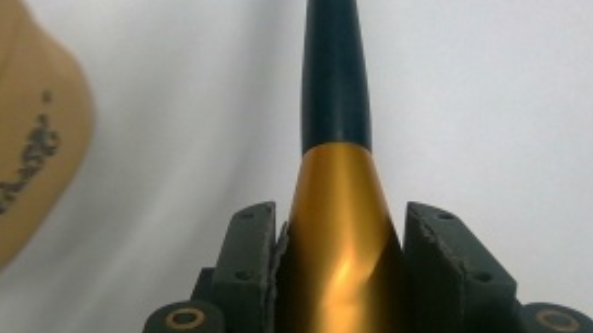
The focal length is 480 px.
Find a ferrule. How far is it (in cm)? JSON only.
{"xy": [340, 279], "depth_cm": 8.4}
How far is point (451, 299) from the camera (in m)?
0.07
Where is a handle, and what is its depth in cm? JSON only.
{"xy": [335, 71], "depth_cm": 10.3}
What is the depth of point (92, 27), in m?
0.17
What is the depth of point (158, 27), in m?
0.17
